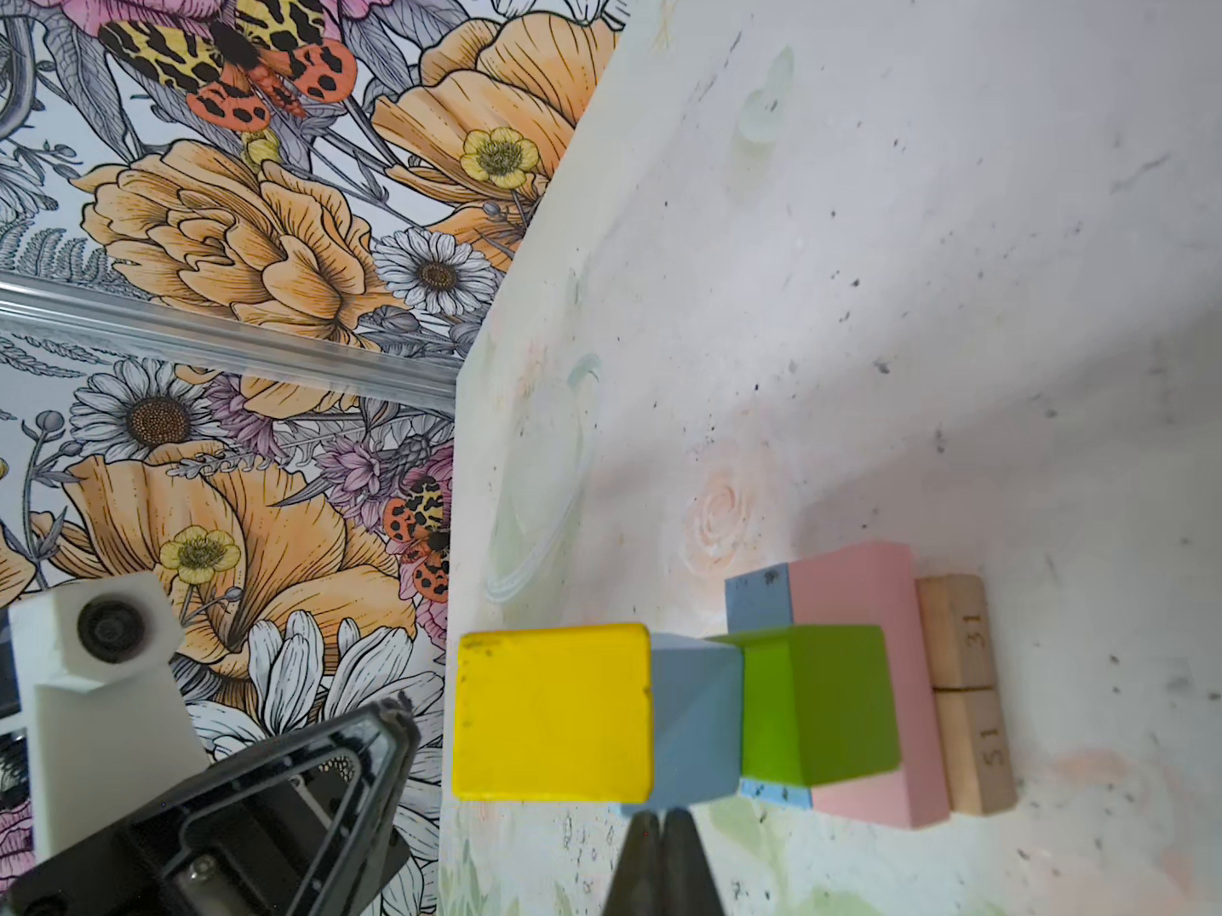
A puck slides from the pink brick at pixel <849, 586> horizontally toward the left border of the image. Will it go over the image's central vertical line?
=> Yes
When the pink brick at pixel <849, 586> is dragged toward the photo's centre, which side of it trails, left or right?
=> Right
